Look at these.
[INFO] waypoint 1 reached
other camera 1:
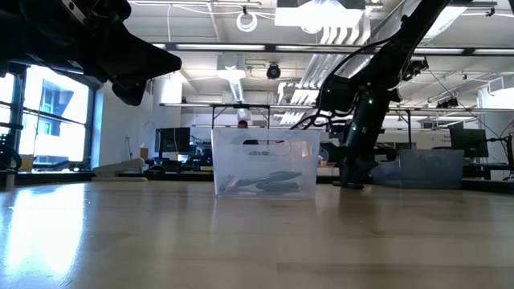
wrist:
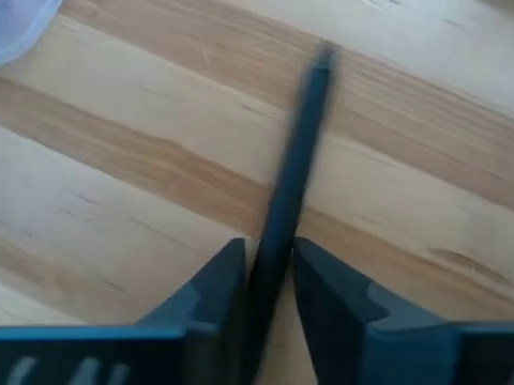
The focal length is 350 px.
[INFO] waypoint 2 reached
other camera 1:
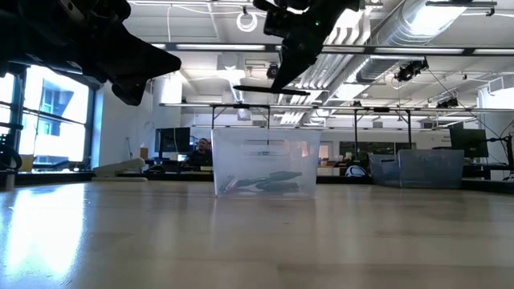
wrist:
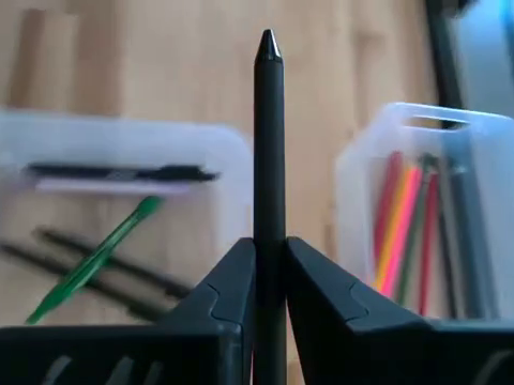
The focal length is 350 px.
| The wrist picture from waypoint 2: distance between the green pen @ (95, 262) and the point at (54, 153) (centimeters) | 9 |
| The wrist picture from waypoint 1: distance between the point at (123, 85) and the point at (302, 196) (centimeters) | 7 |
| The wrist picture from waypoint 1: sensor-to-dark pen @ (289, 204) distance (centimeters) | 11 |
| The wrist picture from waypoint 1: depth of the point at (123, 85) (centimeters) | 11 |
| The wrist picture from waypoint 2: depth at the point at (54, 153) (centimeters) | 26 |
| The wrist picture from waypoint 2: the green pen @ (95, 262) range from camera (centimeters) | 25 |
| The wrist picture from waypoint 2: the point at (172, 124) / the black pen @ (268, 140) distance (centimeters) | 21 |
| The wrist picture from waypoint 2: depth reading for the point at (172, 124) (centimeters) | 29 |
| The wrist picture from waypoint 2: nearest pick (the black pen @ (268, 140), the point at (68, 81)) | black pen @ (268, 140) |
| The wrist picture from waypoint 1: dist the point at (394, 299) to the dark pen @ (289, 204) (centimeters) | 5 |
